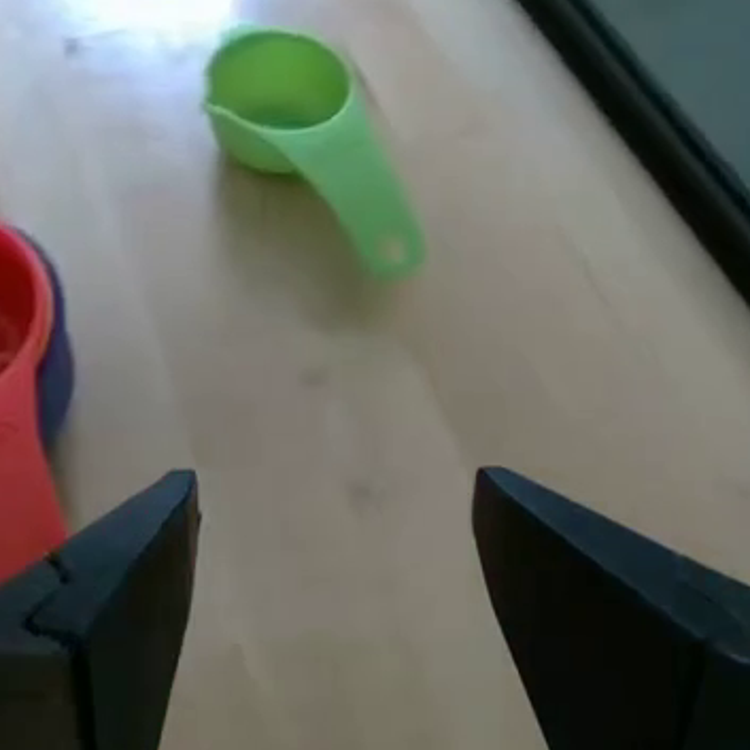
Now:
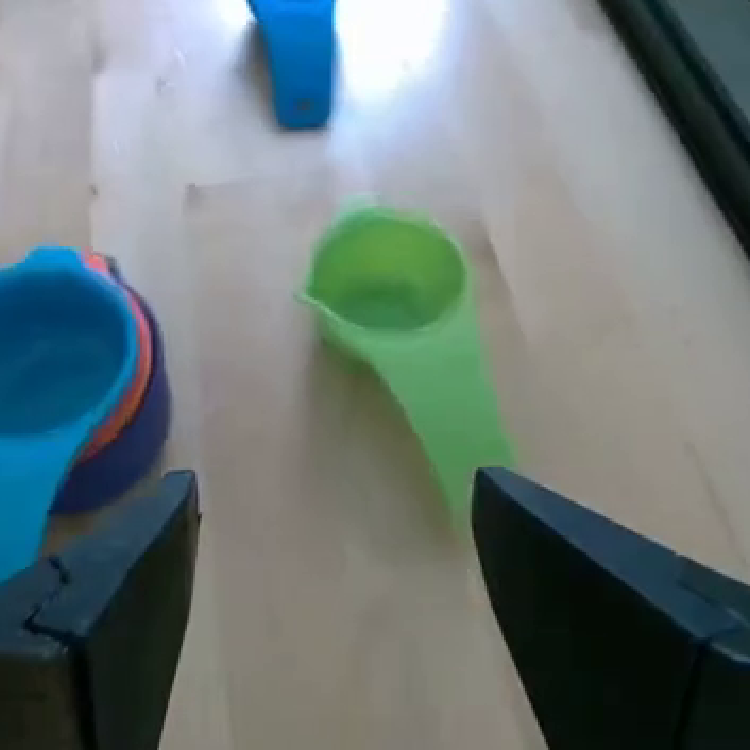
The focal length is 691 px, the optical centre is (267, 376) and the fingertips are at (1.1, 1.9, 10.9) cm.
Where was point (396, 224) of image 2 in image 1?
[280, 37]
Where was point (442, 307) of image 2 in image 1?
[336, 104]
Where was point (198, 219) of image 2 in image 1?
[82, 65]
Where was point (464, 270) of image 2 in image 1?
[346, 76]
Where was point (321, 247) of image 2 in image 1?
[215, 61]
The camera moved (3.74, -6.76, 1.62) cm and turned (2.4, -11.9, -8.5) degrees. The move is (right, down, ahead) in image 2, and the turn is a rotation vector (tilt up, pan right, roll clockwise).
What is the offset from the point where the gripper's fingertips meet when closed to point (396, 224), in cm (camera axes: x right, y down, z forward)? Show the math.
In image 1: (280, 37)
Lens distortion: small
Without the rotation = (280, 37) rotated by (-2.4, 11.9, 8.5) degrees = (473, 78)
Parallax in y = 78 − 224 = -146 px
Pixels from centre = 78 − 376 = -298 px
Depth = (focal length × move down − pixels from centre × move ahead) ÷ parallax = (691 × (-6.76) − (-298) × 1.62) ÷ (-146) = (-4671.16 − (-482.76)) ÷ (-146) = -4188.4 ÷ (-146) = 28.7 cm
Right of the camera = (x − centre x) × depth ÷ focal length = (396 − 267) × 28.7 ÷ 691 = 5.4 cm
Down from the camera = (y − centre y) × depth ÷ focal length = (224 − 376) × 28.7 ÷ 691 = -6.3 cm
Offset = (right, down, depth) − fingertips = (5.4, -6.3, 28.7) − (1.1, 1.9, 10.9) = (4.3, -8.2, 17.8) cm
Would closing now pinch that exact spot? no
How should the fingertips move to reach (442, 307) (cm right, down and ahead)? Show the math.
In image 1: (336, 104)
Lens distortion: small
Without the rotation = (336, 104) rotated by (-2.4, 11.9, 8.5) degrees = (523, 149)
Parallax in y = 149 − 307 = -158 px
Pixels from centre = 149 − 376 = -227 px
Depth = (focal length × move down − pixels from centre × move ahead) ÷ parallax = (691 × (-6.76) − (-227) × 1.62) ÷ (-158) = (-4671.16 − (-367.74)) ÷ (-158) = -4303.42 ÷ (-158) = 27.2 cm
Right of the camera = (x − centre x) × depth ÷ focal length = (442 − 267) × 27.2 ÷ 691 = 6.9 cm
Down from the camera = (y − centre y) × depth ÷ focal length = (307 − 376) × 27.2 ÷ 691 = -2.7 cm
Offset = (right, down, depth) − fingertips = (6.9, -2.7, 27.2) − (1.1, 1.9, 10.9) = (5.8, -4.6, 16.3) cm
Would closing now pinch that exact spot? no
